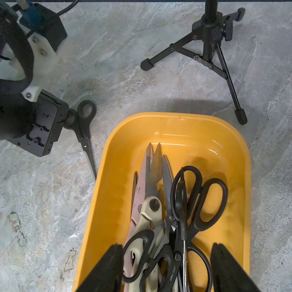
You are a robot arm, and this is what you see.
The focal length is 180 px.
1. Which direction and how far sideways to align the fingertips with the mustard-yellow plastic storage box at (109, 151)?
0.07m left.
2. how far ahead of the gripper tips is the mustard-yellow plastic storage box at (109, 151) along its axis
About 0.13m.
